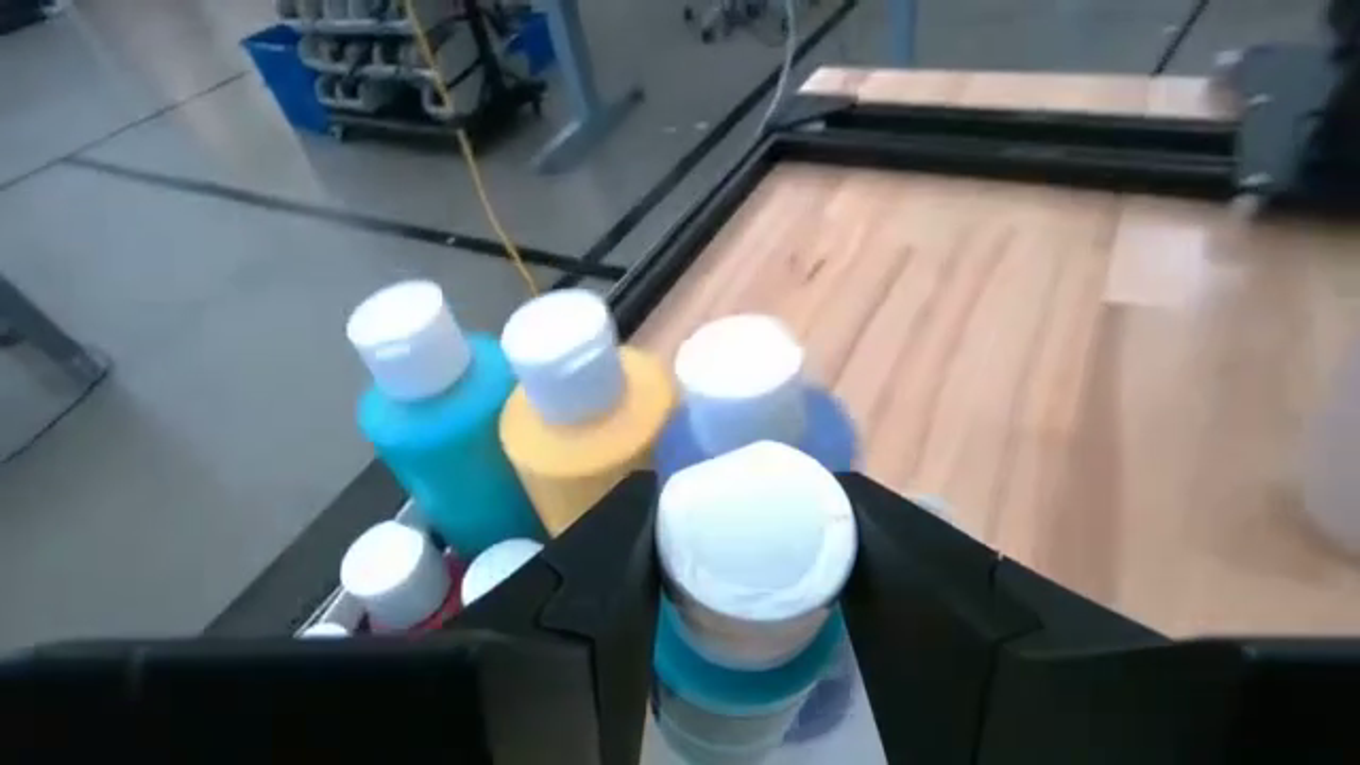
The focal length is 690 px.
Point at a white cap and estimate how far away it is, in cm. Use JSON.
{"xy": [404, 330], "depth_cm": 18.6}
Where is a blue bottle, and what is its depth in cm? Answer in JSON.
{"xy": [432, 402], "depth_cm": 19.6}
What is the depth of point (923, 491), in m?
0.312
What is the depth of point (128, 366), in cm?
206.5
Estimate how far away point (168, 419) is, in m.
1.846
